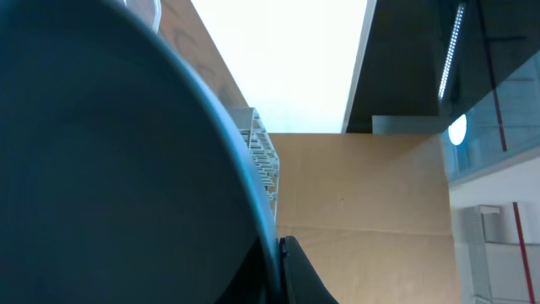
The spot at (x=437, y=219) closer than the spot at (x=431, y=62)? Answer yes or no.

No.

Give the depth of the spot at (x=465, y=216) relative to the camera. No need to be exact.

2925 mm or so.

What is the distance between the camera and the spot at (x=316, y=136)? No need to be exact.

Its depth is about 1252 mm.

